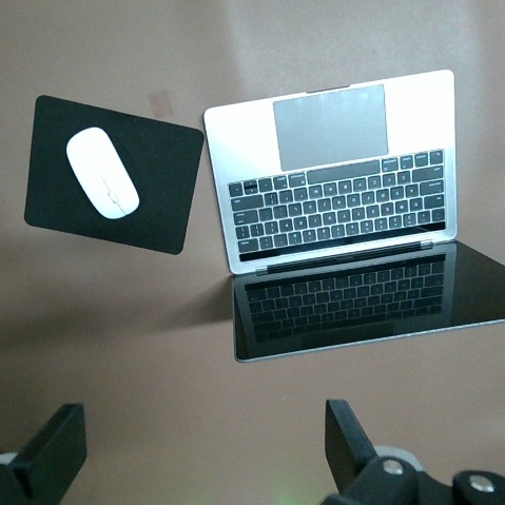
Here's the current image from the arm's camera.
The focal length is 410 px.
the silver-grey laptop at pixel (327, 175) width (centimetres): 20.9
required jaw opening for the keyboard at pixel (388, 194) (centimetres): 9.2
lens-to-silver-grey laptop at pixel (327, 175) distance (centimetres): 51.0
